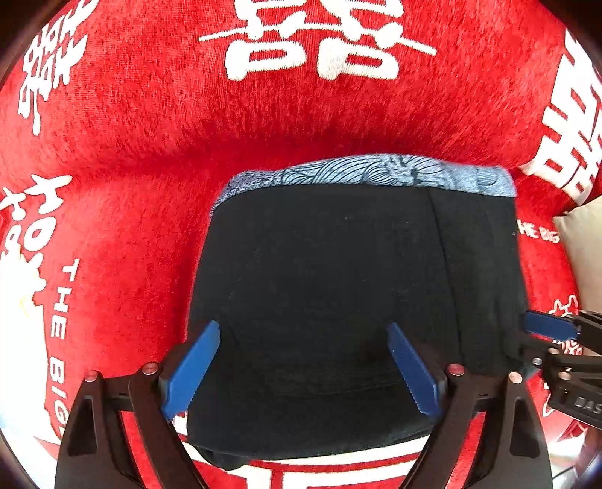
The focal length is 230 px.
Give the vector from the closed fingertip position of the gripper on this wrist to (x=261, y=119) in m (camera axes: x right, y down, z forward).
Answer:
(-0.037, -0.163, 0.059)

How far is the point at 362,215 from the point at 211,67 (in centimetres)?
17.4

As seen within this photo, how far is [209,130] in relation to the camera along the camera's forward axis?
0.20 meters

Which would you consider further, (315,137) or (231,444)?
(315,137)

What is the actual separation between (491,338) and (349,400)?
95mm

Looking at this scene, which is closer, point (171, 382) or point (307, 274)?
point (171, 382)

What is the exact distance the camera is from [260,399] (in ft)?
0.31

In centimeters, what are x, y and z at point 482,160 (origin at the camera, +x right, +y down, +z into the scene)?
(22.3, -11.7, 20.4)

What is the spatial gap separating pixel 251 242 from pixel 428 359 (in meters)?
0.10

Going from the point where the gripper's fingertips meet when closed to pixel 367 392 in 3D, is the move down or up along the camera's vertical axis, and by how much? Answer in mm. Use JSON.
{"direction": "down", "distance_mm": 31}

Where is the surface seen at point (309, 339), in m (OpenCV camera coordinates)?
(0.004, 0.039, 0.103)

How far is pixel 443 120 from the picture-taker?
0.17 m

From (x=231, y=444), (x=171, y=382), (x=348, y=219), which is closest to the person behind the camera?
(x=171, y=382)

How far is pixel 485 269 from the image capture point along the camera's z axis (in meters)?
0.12

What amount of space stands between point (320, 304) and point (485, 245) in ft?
0.41

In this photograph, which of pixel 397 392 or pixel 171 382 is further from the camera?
pixel 397 392

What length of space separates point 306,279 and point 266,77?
0.17 meters

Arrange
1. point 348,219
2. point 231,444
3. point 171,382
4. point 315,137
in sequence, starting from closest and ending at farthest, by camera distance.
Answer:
1. point 171,382
2. point 231,444
3. point 348,219
4. point 315,137

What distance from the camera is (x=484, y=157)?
199mm

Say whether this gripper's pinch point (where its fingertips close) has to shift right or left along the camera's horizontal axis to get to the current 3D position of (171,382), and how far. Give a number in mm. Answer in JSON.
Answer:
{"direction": "left", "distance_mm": 43}

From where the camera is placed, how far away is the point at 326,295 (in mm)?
112

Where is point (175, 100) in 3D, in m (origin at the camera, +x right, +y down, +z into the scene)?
(-0.118, -0.144, 0.157)

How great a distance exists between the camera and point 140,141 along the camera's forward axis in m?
0.19

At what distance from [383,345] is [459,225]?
9.9 centimetres

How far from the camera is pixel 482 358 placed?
3.73 inches

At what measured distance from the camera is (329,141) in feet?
0.70

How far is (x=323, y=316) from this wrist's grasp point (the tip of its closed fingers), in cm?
2.6
